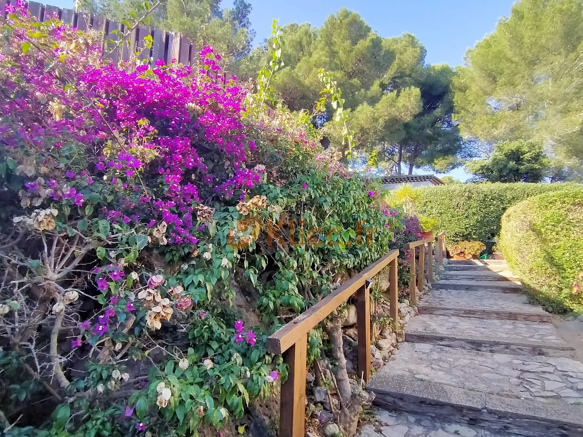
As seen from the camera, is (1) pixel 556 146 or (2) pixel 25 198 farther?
(1) pixel 556 146

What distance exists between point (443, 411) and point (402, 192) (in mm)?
6007

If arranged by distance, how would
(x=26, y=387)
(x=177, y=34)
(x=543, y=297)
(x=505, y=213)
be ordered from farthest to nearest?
1. (x=505, y=213)
2. (x=543, y=297)
3. (x=177, y=34)
4. (x=26, y=387)

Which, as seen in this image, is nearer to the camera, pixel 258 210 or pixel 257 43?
pixel 258 210

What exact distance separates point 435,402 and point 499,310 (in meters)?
2.22

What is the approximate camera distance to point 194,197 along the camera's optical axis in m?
1.85

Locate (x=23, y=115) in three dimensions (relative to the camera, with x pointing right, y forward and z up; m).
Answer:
(-1.20, 1.53, 0.46)

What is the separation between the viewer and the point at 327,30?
12.5 meters

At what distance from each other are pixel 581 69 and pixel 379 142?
7571 mm

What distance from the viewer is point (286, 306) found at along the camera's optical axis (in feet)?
6.60

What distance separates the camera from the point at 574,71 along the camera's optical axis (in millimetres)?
11857

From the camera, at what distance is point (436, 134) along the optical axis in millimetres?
15547

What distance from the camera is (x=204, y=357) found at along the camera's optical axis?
1.47m

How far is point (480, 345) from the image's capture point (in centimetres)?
303

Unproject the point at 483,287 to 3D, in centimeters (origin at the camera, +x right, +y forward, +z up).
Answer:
(299, 492, -108)

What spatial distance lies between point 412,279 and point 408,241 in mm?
653

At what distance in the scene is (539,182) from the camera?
35.5 feet

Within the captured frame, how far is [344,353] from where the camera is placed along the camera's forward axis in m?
2.55

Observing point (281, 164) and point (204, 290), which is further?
point (281, 164)

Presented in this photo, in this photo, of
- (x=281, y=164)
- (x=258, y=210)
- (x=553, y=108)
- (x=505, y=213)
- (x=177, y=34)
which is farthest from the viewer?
(x=553, y=108)

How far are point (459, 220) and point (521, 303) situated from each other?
5636 millimetres

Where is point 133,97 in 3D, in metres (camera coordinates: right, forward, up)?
(-0.88, 1.88, 0.67)

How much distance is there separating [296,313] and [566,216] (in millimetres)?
3821
